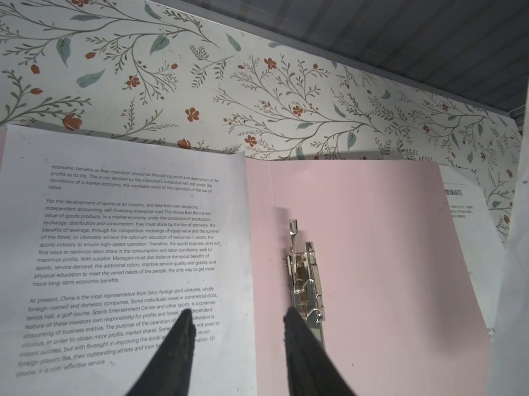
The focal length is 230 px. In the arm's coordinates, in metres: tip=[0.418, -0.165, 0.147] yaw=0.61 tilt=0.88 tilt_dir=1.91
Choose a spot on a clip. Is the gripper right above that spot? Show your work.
Clip: pixel (303, 279)
Spot straight below the gripper: (192, 303)
Gap right in the picture ~ 0.111 m
Gap up in the picture ~ 0.019 m
Picture right, in the arm's axes = (cos(yaw), sin(yaw)) = (cos(0.61), sin(0.61)) = (0.820, 0.573)
Picture up, in the arm's axes = (-sin(yaw), cos(yaw)) = (-0.573, 0.820)
Move = gap right * picture right + gap up * picture up = 0.111 * (0.820, 0.573) + 0.019 * (-0.573, 0.820) = (0.080, 0.079) m
New position = tip + move = (0.418, -0.165) + (0.080, 0.079) = (0.498, -0.086) m
Distance to move = sqrt(0.080**2 + 0.079**2) = 0.112 m
Lined up (within 0.02 m)? 0.112 >= 0.02, so no
